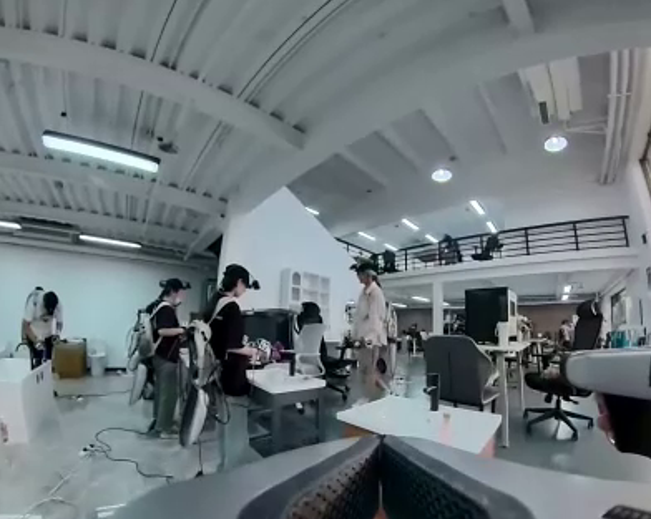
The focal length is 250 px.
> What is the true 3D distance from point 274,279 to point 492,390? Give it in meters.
3.867
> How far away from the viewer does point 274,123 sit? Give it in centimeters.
221.7
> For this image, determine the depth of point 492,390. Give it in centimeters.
128.8
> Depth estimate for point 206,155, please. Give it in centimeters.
280.7
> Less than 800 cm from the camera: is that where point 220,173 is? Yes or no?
Yes
